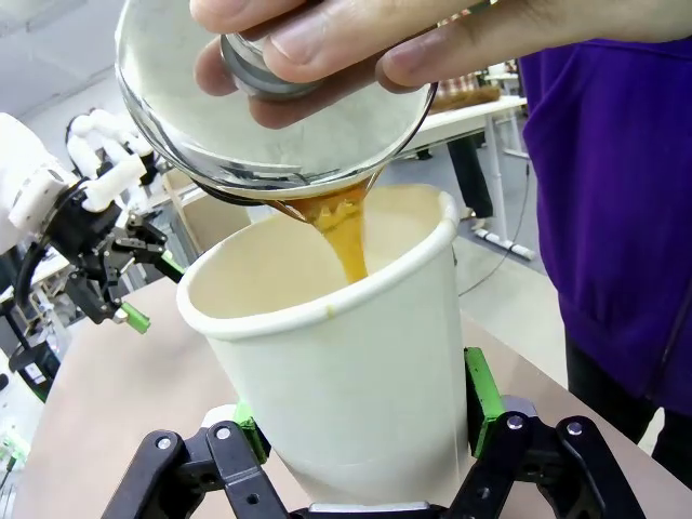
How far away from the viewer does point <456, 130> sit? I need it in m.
about 1.663 m
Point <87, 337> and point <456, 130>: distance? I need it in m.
about 1.619 m
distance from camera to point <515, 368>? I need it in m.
about 0.325 m
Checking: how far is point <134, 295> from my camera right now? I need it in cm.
about 76.4 cm
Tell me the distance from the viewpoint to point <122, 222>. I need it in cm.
about 42.1 cm
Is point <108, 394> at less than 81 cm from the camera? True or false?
true
